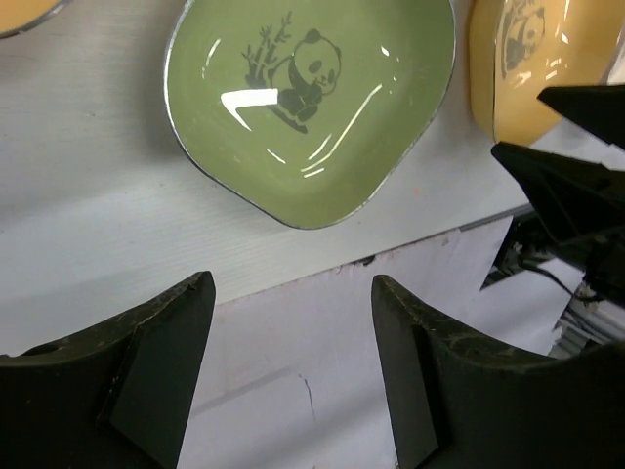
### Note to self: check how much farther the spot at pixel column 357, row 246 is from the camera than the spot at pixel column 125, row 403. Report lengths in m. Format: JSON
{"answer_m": 0.231}

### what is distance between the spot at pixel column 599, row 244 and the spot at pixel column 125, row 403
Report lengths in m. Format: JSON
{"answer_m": 0.499}

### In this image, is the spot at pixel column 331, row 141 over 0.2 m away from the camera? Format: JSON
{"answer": true}

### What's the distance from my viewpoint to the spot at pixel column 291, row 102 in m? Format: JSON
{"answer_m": 0.213}

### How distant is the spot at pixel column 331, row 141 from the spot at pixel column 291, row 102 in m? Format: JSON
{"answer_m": 0.040}

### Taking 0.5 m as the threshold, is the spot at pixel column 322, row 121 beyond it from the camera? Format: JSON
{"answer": false}

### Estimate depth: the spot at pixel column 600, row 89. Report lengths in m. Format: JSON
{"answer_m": 0.238}

